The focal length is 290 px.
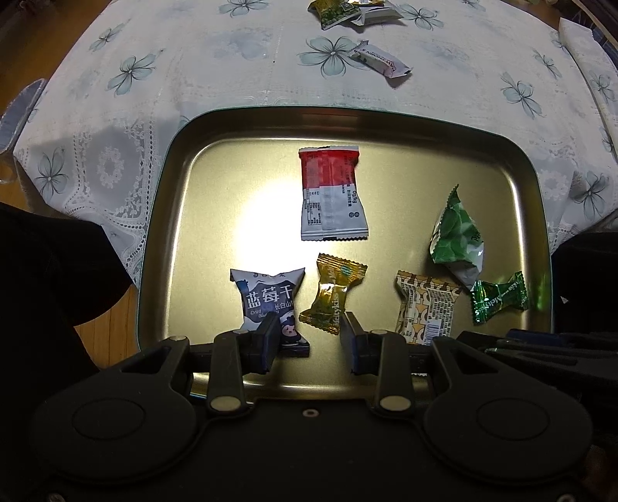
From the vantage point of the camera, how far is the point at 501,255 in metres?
0.208

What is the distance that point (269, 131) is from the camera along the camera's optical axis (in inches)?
8.83

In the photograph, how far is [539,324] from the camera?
18.0 cm

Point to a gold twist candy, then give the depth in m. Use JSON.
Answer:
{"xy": [333, 295], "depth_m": 0.186}

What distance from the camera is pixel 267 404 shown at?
0.062m

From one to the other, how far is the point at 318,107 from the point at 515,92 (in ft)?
0.937

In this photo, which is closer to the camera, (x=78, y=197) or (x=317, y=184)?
(x=317, y=184)

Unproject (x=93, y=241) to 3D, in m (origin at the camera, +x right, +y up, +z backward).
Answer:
(-0.204, 0.010, -0.212)

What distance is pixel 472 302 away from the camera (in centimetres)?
20.0

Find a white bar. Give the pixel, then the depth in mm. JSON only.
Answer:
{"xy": [381, 63], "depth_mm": 244}

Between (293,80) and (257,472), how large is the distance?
11.64 inches

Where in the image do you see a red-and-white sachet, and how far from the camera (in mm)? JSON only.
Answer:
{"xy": [331, 192], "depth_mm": 207}

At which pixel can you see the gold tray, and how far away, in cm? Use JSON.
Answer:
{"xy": [162, 216], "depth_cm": 19.3}

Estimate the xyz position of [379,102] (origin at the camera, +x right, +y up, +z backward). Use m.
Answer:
(0.064, 0.143, -0.245)

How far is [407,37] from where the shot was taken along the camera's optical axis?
10.77 inches

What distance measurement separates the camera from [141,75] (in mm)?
256

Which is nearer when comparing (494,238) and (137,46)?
(494,238)

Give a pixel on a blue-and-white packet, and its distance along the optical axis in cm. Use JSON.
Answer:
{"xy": [268, 297], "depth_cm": 17.7}

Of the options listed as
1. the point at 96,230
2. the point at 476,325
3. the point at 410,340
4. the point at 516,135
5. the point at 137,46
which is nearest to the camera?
the point at 410,340

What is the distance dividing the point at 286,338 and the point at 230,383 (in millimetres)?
108

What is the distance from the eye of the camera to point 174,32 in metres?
0.275

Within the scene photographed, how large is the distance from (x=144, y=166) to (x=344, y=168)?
204mm

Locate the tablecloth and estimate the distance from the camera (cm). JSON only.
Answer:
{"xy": [192, 69], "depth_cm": 25.5}
